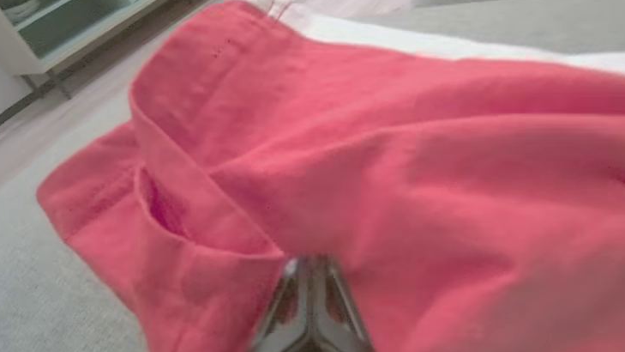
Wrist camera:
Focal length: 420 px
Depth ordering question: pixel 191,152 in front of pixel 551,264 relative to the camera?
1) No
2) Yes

1)

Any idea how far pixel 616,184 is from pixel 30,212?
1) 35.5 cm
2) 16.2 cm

1)

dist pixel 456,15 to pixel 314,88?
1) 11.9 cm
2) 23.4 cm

2)

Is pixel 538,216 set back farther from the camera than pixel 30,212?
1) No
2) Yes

1)

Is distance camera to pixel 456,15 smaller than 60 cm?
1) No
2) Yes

2)

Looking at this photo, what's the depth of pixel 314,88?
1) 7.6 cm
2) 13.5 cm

2)

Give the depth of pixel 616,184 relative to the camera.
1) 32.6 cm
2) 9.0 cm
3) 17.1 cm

2)

